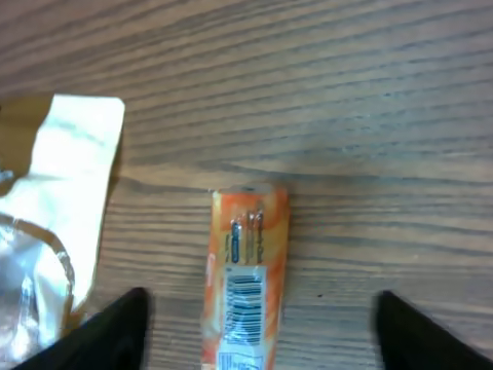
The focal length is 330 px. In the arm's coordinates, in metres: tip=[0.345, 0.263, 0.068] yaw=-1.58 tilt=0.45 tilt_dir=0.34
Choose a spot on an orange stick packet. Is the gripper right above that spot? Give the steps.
Orange stick packet: at (247, 283)
Where the gripper would land: (276, 279)
Offset right in the picture ~ -0.011 m
Offset up in the picture ~ 0.000 m
Picture right, in the arm's axes = (cos(yaw), sin(yaw)) = (cos(-1.58), sin(-1.58)) = (-0.009, -1.000)
Picture up, in the arm's axes = (-sin(yaw), cos(yaw)) = (1.000, -0.009)
Move = offset right * picture right + offset up * picture up = -0.011 * (-0.009, -1.000) + 0.000 * (1.000, -0.009) = (0.000, 0.011) m
New position = tip + move = (0.345, 0.263) + (0.000, 0.011) = (0.345, 0.274) m
Distance to move = sqrt(0.000**2 + 0.011**2) = 0.011 m
Lined up (within 0.02 m)? 0.011 < 0.02, so yes
